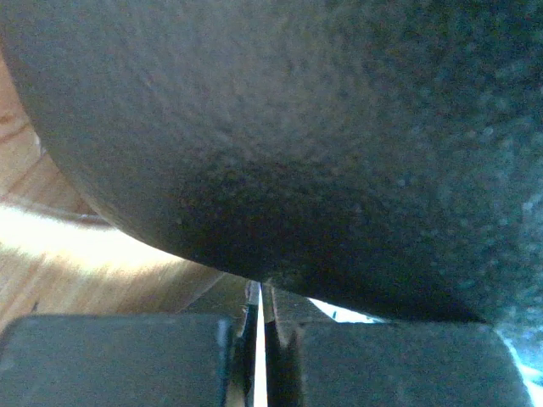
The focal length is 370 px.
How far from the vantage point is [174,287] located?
0.311ft

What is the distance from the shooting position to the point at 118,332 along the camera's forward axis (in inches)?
1.30

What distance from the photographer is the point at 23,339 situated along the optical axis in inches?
1.27

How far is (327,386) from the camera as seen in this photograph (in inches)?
1.20

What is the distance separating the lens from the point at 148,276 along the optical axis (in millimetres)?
84

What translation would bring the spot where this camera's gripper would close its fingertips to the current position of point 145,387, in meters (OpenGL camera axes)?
(-0.006, 0.005, 0.119)

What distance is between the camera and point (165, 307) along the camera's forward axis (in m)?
0.093

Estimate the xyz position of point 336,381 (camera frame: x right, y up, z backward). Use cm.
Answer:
(0.5, -1.5, -3.1)

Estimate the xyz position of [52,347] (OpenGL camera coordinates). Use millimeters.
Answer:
(-20, -13, -32)

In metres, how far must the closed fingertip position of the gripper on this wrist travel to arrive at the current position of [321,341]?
0.117

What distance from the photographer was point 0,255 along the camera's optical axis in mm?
51

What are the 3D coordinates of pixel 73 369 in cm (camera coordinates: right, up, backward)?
(-1.7, -1.4, -3.1)

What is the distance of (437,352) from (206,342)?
0.021 metres

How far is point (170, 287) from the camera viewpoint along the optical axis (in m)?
0.093

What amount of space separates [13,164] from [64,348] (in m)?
0.033

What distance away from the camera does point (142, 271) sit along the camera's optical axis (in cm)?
8.2
